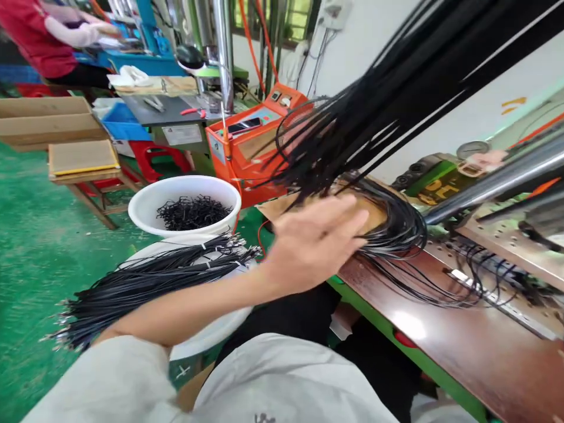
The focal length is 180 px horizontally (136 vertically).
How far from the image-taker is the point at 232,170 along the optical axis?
915 mm

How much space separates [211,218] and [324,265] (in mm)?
933

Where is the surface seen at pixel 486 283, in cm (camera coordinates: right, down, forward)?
(46.2, 21.5, 40.8)

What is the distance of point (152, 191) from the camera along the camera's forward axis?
984 mm

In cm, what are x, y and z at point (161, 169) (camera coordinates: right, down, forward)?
(-111.1, -50.9, 171.7)

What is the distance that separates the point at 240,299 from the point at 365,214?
0.170m

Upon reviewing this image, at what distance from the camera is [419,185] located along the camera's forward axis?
1.958 ft

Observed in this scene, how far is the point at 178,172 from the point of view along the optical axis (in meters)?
1.721

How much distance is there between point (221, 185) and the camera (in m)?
1.141

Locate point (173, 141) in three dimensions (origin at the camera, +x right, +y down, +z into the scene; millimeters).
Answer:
(-487, -418, 839)

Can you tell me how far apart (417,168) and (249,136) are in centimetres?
65.7

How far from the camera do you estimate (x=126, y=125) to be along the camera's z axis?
44.17 inches

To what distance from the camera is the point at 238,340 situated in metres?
0.414

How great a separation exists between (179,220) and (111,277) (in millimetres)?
430

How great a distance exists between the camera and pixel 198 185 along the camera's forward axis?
1122 mm

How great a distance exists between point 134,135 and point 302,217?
155.8 centimetres

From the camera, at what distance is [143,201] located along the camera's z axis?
2.966 feet
